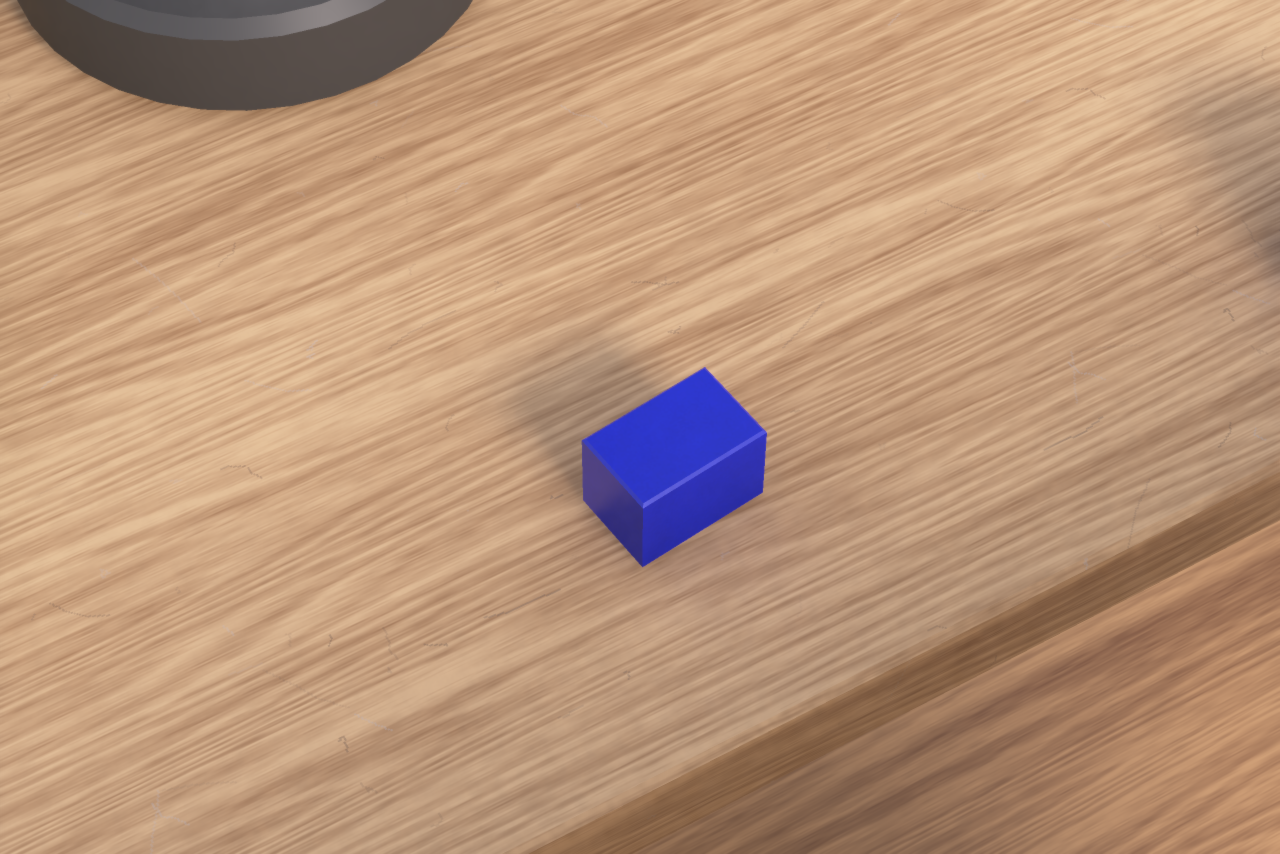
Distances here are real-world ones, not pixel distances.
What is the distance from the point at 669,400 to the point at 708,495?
24 millimetres

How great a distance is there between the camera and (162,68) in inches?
29.53

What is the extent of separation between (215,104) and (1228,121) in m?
0.27

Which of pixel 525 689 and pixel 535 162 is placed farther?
pixel 535 162

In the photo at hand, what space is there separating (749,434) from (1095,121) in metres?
0.16

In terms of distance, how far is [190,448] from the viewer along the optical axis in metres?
0.70

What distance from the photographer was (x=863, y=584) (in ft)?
2.22

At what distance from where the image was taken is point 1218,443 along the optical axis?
702 millimetres

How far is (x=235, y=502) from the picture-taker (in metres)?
0.69

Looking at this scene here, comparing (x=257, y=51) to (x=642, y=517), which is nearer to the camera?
(x=642, y=517)

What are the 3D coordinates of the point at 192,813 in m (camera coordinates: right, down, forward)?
(-0.101, 0.087, 0.641)

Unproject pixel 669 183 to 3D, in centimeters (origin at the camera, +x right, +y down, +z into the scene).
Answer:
(0.8, -6.4, 75.1)

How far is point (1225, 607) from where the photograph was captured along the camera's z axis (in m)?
1.48

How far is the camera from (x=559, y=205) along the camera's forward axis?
74.6cm

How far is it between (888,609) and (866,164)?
0.14 metres

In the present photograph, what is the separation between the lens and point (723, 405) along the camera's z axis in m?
0.68
